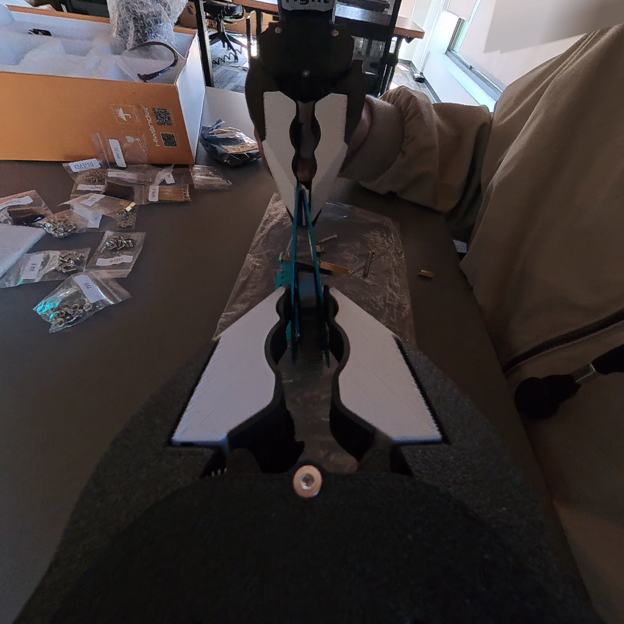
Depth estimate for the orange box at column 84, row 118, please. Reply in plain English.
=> The camera sees the orange box at column 84, row 118 at a depth of 29.9 centimeters.
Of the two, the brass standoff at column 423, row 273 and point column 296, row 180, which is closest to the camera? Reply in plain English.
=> Measured from the camera, the closer of the brass standoff at column 423, row 273 and point column 296, row 180 is point column 296, row 180.
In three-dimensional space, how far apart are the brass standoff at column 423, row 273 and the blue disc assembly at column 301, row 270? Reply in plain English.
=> Measured in 3D, the distance from the brass standoff at column 423, row 273 to the blue disc assembly at column 301, row 270 is 19.7 centimeters.
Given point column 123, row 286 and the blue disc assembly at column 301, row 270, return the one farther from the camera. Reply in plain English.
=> From the camera's viewpoint, the farther of point column 123, row 286 and the blue disc assembly at column 301, row 270 is point column 123, row 286.
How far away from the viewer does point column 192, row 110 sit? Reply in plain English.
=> Point column 192, row 110 has a depth from the camera of 38.1 centimeters.
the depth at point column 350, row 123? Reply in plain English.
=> Judging by eye, point column 350, row 123 is 19.4 centimeters from the camera.
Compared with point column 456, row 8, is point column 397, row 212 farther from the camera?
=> no
